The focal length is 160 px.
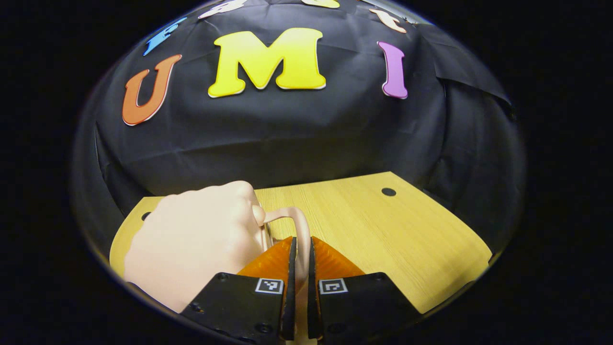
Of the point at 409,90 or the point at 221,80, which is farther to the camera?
the point at 409,90

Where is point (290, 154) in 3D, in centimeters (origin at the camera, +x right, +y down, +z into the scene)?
(-4.1, -6.1, 40.6)

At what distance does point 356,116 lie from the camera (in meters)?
0.410

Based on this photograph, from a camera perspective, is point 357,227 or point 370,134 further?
point 370,134

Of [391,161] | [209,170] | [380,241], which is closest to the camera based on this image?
[380,241]

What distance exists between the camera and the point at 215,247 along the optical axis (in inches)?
3.57

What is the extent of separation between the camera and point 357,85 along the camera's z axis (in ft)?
1.199

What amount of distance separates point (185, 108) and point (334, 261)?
462mm

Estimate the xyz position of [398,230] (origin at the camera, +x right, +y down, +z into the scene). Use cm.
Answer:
(20.8, 14.5, 27.3)

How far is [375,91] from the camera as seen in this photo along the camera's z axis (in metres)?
0.388

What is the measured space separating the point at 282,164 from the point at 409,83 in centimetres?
61.8

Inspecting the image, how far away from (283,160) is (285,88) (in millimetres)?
221

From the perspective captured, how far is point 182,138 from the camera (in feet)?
0.968

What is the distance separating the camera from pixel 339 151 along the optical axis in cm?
44.5

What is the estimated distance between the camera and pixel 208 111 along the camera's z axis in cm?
29.3

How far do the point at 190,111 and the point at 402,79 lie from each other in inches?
28.20

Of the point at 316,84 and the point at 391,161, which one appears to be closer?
the point at 316,84

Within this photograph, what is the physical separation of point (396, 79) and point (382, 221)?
54.7 cm

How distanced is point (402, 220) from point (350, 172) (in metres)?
0.252

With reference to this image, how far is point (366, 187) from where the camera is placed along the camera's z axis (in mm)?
440

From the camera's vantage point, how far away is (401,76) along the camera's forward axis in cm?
37.7

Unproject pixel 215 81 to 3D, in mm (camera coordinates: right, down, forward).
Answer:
(-229, -267, 263)

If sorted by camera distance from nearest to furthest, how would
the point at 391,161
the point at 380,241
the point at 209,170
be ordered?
the point at 380,241 < the point at 209,170 < the point at 391,161
